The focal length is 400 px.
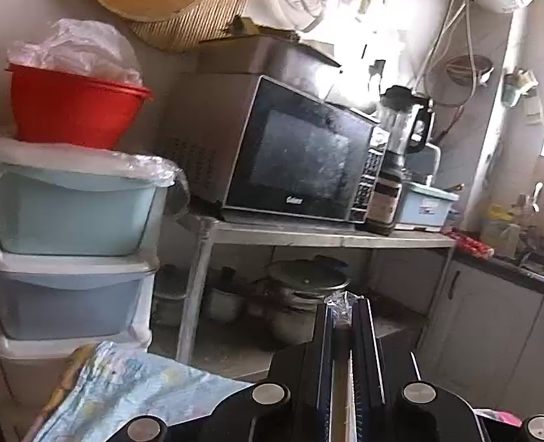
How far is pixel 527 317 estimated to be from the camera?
1257 millimetres

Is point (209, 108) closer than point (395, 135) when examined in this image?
Yes

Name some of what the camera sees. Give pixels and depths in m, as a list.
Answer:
- red basin [75,113]: 0.556 m

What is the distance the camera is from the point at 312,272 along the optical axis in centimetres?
113.1

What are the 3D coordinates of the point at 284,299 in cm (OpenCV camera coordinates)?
(3.1, 20.2, 101.3)

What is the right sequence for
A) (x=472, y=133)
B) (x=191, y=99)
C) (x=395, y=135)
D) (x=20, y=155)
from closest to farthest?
(x=20, y=155) → (x=191, y=99) → (x=395, y=135) → (x=472, y=133)

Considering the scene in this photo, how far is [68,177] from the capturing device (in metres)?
0.530

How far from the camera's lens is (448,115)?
1.720 m

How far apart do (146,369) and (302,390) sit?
55.8 centimetres

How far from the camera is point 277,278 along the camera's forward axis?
1045 mm

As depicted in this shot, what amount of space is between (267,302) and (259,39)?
66.5 centimetres

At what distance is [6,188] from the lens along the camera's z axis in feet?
1.649

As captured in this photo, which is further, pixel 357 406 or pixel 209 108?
pixel 209 108

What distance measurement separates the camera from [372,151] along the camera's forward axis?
100.5 centimetres

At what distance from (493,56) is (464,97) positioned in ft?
0.953

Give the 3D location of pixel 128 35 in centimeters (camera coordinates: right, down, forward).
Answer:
(-35.5, -43.3, 82.9)

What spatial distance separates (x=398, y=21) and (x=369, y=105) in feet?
1.309

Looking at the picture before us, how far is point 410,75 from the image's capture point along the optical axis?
1592mm
